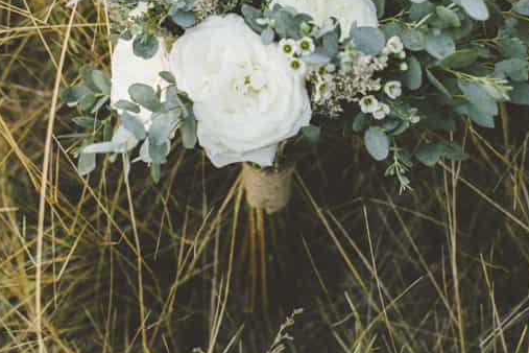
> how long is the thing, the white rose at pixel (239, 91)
Probably 4.1 in.
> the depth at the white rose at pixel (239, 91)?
Somewhere near 21.1 in.
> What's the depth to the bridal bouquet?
I'd say 20.8 in.
